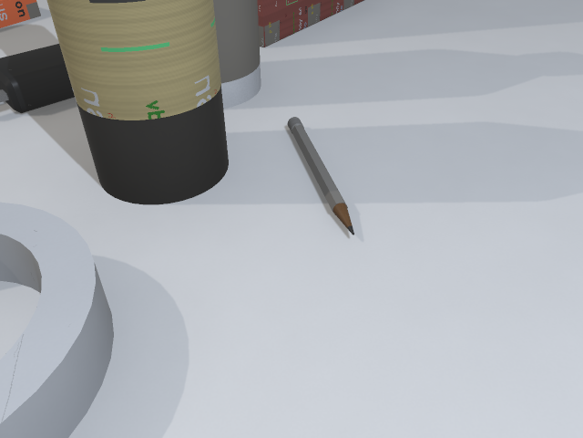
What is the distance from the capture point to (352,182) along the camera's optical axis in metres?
0.23

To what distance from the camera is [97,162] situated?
219 mm

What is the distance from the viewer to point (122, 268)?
19.0 centimetres

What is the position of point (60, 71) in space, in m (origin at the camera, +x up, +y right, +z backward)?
(0.082, -0.128, -0.287)

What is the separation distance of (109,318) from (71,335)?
2.9cm

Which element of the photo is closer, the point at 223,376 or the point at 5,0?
the point at 223,376

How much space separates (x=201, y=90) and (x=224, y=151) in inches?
1.47

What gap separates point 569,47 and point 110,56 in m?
0.32

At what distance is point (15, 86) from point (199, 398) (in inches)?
8.38

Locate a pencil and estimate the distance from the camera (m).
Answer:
(321, 172), 0.227 m

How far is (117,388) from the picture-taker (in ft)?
0.49

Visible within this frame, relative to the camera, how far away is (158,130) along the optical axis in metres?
0.20

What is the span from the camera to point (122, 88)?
0.19 metres

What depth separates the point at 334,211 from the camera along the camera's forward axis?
20.9 centimetres

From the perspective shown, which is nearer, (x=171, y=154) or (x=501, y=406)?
(x=501, y=406)

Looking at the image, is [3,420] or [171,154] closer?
[3,420]

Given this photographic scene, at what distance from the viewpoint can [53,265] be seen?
0.515 ft

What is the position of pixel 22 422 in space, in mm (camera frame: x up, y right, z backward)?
(-48, -64, -122)
